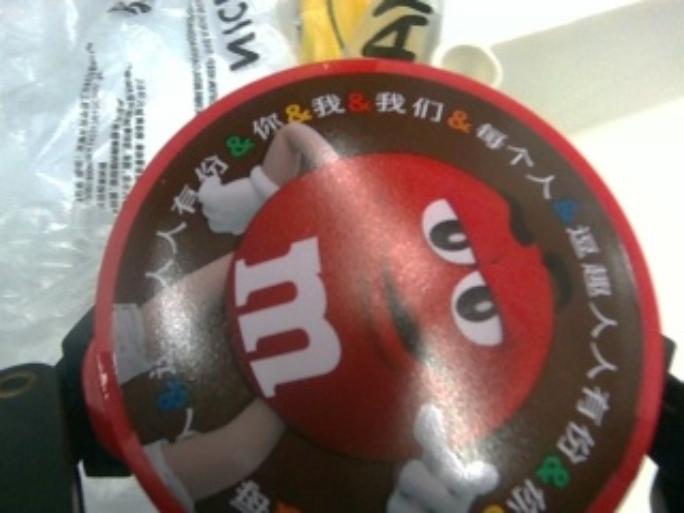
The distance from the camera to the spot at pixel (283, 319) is 4.7 centimetres.
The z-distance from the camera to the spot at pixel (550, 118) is 19.2 centimetres.
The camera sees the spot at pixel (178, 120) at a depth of 20.1 centimetres.
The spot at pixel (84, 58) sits 19.6 centimetres from the camera.
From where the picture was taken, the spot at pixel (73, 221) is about 15.2 centimetres away.
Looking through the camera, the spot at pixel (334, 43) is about 20.7 centimetres away.
